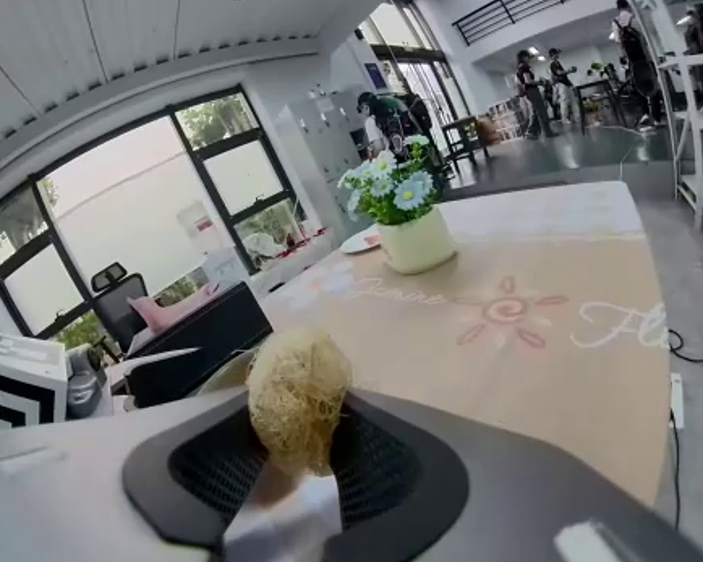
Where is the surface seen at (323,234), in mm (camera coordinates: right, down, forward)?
(-310, -528, 2689)

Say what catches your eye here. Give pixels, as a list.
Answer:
- straw-coloured scrubber (297, 397)

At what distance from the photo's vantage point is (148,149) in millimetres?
1808

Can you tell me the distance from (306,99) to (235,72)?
3.175ft

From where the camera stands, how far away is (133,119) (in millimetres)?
1615

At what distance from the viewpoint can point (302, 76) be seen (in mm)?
2488

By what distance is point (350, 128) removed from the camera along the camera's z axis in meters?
2.440

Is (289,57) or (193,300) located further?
(289,57)

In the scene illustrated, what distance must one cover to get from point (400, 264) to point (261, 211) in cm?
265.7

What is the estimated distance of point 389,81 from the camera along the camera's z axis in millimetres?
3245

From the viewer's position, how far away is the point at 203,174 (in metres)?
2.189

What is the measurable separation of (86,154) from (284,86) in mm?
2389

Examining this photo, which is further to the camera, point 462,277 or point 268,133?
point 268,133

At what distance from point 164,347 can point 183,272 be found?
2.430m

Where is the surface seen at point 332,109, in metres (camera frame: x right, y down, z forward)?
(-0.139, -1.846, 2.294)

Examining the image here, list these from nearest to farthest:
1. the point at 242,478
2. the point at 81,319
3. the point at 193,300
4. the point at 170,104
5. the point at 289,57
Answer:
the point at 242,478 → the point at 193,300 → the point at 81,319 → the point at 170,104 → the point at 289,57

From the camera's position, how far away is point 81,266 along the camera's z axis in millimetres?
1516

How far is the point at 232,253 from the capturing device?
2002 mm
